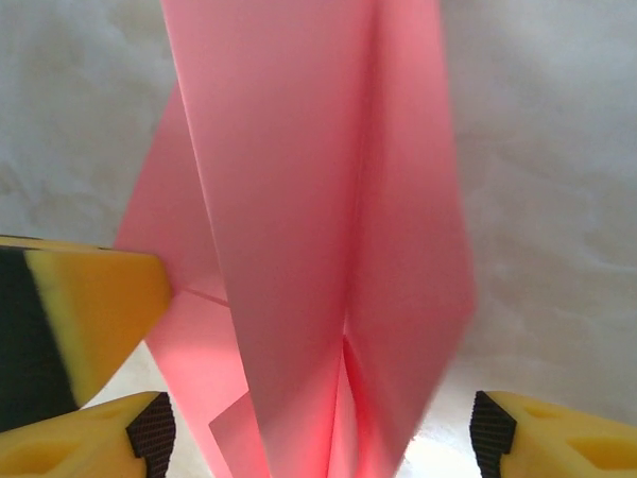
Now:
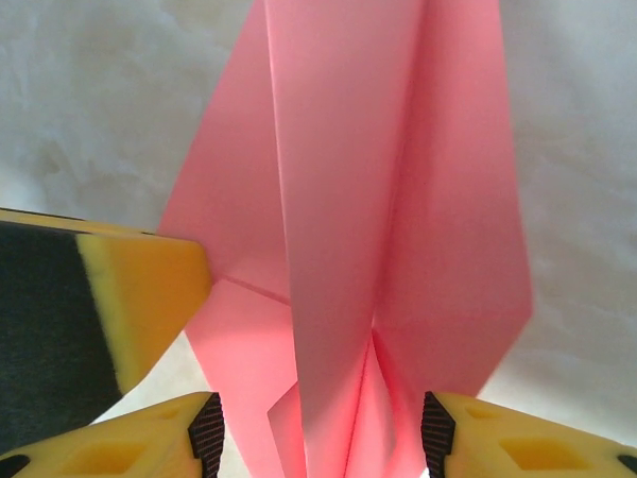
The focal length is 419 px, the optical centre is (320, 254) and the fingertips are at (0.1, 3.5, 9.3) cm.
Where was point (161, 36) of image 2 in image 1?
[109, 50]
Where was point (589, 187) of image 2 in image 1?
[543, 186]
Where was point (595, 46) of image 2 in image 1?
[539, 44]
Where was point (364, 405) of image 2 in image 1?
[338, 413]
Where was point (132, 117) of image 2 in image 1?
[83, 134]
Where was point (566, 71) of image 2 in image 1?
[513, 70]
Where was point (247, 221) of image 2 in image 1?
[204, 236]
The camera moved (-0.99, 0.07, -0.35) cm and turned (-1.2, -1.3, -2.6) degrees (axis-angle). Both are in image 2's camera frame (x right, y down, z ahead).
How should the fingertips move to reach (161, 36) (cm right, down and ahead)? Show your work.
Same point in image 1: (109, 50)
Lens distortion: small
Corrected for the turn = (109, 50) rotated by (1.2, 1.3, 2.6) degrees = (128, 32)
Parallax in x = 128 - 161 = -33 px
Pixels from centre = 128 - 320 = -192 px
Depth = (focal length * move right - pixels from centre * move ahead) / parallax = (419 * (-0.99) - (-192) * (-0.35)) / (-33) = (-414.81 - 67.2) / (-33) = -482.01 / (-33) = 14.6 cm
Right of the camera = (x - centre x) * depth / focal length = (161 - 320) * 14.6 / 419 = -5.5 cm
Down from the camera = (y - centre y) * depth / focal length = (36 - 254) * 14.6 / 419 = -7.6 cm
From the fingertips = (right, down, depth) - fingertips = (-5.5, -7.6, 14.6) - (0.1, 3.5, 9.3) = (-5.6, -11.1, 5.3) cm
Between the fingers? no
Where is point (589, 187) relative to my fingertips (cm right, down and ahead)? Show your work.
Same point in image 1: (543, 186)
Lens distortion: small
Corrected for the turn = (543, 186) rotated by (1.2, 1.3, 2.6) degrees = (559, 187)
Parallax in x = 559 - 589 = -30 px
Pixels from centre = 559 - 320 = 239 px
Depth = (focal length * move right - pixels from centre * move ahead) / parallax = (419 * (-0.99) - 239 * (-0.35)) / (-30) = (-414.81 - (-83.65)) / (-30) = -331.16 / (-30) = 11.0 cm
Right of the camera = (x - centre x) * depth / focal length = (589 - 320) * 11.0 / 419 = 7.1 cm
Down from the camera = (y - centre y) * depth / focal length = (187 - 254) * 11.0 / 419 = -1.8 cm
From the fingertips = (right, down, depth) - fingertips = (7.1, -1.8, 11.0) - (0.1, 3.5, 9.3) = (7.0, -5.3, 1.7) cm
Between the fingers? no
